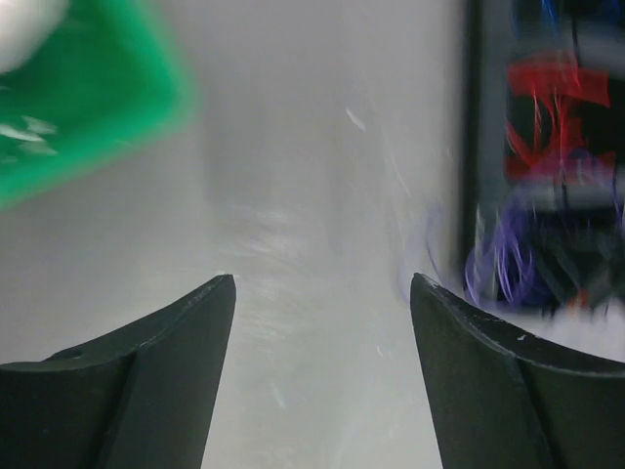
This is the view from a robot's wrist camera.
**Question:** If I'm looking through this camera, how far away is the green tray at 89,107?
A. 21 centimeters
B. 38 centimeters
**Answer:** A. 21 centimeters

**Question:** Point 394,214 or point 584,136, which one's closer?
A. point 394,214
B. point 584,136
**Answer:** A. point 394,214

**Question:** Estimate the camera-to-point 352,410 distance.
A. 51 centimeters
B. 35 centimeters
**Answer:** B. 35 centimeters

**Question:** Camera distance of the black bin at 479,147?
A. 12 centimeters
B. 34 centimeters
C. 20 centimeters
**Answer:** B. 34 centimeters

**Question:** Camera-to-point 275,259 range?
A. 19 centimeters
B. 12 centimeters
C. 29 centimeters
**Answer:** C. 29 centimeters

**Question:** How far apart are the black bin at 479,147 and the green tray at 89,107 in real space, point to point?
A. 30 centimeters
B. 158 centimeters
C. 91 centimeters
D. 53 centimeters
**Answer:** A. 30 centimeters

